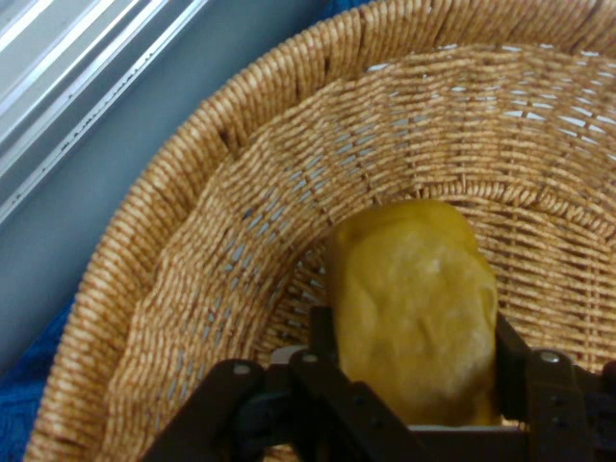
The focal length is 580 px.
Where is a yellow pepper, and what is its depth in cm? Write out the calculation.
Position in the image: (415, 307)
Endpoints: (333, 315), (496, 311)
Apparent size = √((496 − 333)² + (315 − 311)²) = 163 px
True size ≈ 4.2 cm
Depth = focal length × true size / apparent size = 580 × 4.2 / 163 = 14.9 cm
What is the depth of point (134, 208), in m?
0.16
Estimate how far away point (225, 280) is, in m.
0.21
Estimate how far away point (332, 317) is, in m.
0.16
